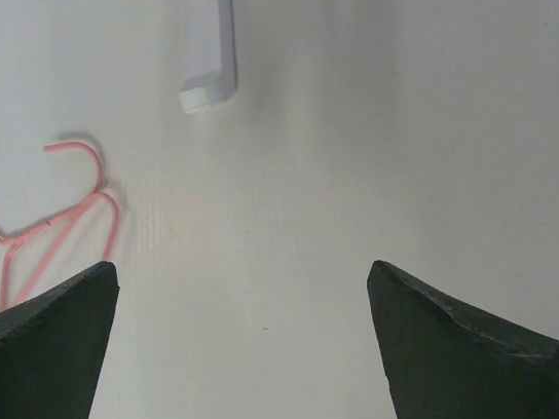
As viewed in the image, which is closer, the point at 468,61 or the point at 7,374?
the point at 7,374

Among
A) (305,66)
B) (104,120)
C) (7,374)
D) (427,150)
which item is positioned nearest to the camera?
(7,374)

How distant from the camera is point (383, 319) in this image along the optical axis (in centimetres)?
13.5

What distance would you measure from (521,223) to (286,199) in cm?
12.2

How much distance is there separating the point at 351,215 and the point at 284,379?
98 millimetres

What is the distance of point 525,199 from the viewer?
0.23 meters

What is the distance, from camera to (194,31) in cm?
29.1

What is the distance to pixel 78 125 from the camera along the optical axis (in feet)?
1.08

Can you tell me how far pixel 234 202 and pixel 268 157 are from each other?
0.114 feet

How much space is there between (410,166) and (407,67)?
0.193ft

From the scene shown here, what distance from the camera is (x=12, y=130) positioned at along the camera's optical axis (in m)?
0.35

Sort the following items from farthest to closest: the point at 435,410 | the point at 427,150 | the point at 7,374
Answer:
the point at 427,150
the point at 435,410
the point at 7,374

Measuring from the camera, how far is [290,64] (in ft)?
0.92

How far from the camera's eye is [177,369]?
0.865 ft

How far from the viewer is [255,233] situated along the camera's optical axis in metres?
0.27

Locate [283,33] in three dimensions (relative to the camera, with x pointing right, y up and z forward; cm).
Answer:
(0.2, 11.3, 28.8)

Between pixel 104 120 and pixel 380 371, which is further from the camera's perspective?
pixel 104 120

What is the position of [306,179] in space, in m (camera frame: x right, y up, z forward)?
(0.015, 0.018, 0.263)

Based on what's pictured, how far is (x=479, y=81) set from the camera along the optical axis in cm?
24.4

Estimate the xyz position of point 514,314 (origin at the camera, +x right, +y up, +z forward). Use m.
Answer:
(0.111, -0.050, 0.216)

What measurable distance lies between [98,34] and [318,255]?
250 mm

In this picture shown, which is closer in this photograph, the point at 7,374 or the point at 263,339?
the point at 7,374

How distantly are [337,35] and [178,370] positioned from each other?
226 millimetres
